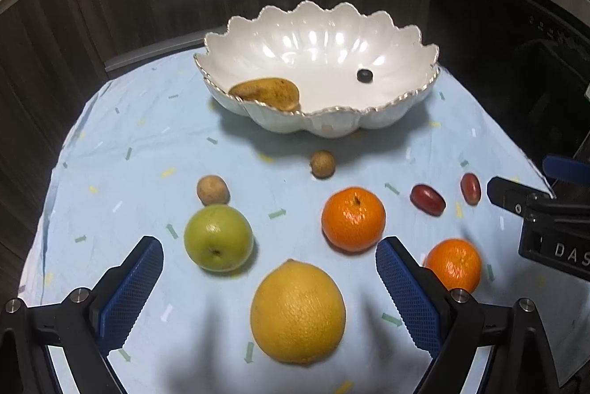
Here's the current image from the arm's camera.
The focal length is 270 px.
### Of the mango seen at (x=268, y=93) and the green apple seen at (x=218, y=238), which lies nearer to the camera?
Should be the green apple.

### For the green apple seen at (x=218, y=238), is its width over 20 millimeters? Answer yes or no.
yes

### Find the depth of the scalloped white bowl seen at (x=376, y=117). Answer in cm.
About 21.4 centimeters.

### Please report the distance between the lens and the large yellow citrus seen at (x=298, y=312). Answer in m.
That's 0.120 meters.

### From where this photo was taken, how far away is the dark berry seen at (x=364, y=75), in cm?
The camera is 31.4 centimeters from the dark berry seen at (x=364, y=75).

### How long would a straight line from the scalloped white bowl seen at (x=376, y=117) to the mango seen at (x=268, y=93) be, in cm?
Around 10.4 centimeters.

